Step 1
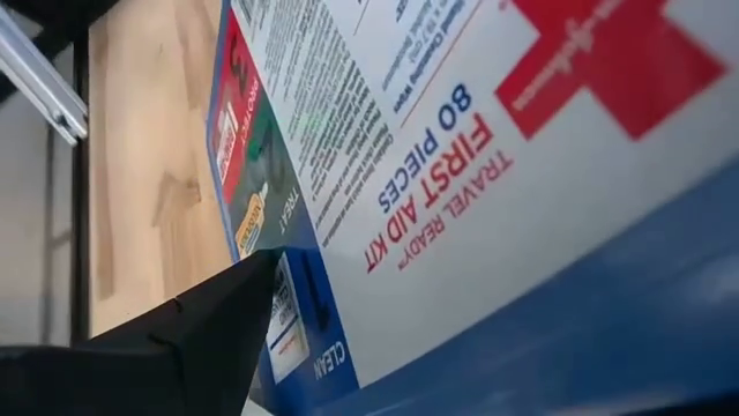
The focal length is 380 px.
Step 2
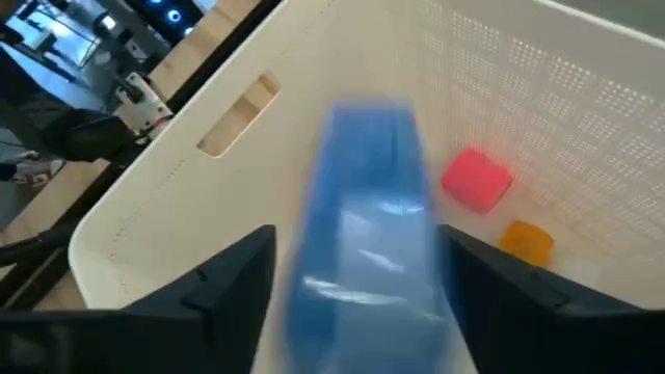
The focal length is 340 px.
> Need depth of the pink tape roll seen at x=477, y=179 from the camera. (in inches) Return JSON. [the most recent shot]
{"answer_in": 12.4}
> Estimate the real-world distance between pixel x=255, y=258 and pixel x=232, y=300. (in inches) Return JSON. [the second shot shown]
{"answer_in": 0.6}
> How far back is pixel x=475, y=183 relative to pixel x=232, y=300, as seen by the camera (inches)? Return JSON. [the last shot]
{"answer_in": 9.8}
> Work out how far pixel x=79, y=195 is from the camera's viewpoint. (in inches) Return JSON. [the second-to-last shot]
{"answer_in": 9.1}
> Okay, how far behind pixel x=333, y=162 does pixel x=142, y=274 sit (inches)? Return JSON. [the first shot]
{"answer_in": 4.2}
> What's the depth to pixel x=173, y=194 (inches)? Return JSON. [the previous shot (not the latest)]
{"answer_in": 7.7}
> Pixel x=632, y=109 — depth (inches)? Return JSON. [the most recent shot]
{"answer_in": 7.2}
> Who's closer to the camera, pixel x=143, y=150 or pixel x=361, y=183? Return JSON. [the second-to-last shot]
{"answer": "pixel x=361, y=183"}
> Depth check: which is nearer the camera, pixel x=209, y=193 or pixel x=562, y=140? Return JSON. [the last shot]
{"answer": "pixel x=562, y=140"}
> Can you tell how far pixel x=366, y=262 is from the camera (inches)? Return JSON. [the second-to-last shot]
{"answer_in": 2.9}
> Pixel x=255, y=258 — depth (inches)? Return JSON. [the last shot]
{"answer_in": 3.2}
